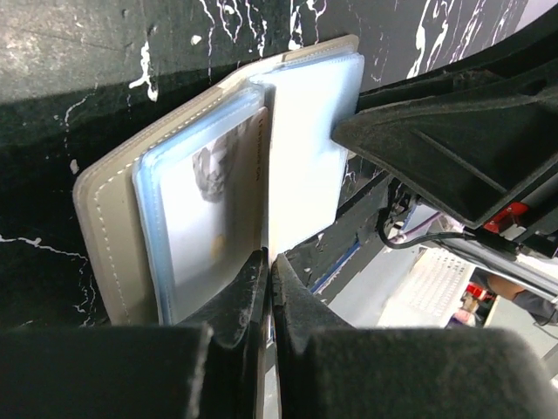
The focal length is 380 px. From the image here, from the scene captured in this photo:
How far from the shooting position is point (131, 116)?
105mm

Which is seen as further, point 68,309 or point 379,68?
point 379,68

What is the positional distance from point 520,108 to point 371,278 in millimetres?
382

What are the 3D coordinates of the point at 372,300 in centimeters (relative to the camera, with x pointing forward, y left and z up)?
(59.6, -14.8, -14.4)

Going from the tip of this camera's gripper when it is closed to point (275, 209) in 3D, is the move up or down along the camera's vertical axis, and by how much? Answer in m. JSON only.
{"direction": "up", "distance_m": 0.019}

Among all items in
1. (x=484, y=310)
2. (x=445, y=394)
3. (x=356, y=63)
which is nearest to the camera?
(x=445, y=394)

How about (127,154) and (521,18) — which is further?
(521,18)

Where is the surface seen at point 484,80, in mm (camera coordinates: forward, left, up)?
(163, -89, 56)

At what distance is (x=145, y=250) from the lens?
10.3 centimetres

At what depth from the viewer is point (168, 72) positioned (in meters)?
0.109

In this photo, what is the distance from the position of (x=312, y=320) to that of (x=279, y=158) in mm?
87

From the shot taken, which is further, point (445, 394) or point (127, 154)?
point (127, 154)

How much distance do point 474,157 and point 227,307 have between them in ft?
0.431

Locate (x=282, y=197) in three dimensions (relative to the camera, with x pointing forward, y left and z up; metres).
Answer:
(0.172, -0.002, 0.005)

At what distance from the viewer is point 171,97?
11.3 centimetres

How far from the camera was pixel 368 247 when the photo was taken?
40.6 centimetres

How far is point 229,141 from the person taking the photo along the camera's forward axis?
0.119 m

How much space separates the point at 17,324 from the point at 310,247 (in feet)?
0.629

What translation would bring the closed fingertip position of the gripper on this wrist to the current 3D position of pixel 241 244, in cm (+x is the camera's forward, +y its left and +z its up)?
(0.5, 1.1, 0.5)

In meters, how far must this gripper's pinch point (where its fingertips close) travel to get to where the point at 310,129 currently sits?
0.059

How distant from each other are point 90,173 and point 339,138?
12.4 cm

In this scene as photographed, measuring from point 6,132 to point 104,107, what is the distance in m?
0.024

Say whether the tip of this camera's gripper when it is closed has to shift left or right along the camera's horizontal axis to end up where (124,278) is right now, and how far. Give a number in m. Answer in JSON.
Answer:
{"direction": "left", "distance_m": 0.038}

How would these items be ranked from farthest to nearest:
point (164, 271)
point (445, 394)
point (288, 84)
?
point (288, 84), point (164, 271), point (445, 394)

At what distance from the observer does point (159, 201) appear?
0.098 metres

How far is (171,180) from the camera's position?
0.326 feet

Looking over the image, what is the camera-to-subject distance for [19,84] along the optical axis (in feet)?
0.262
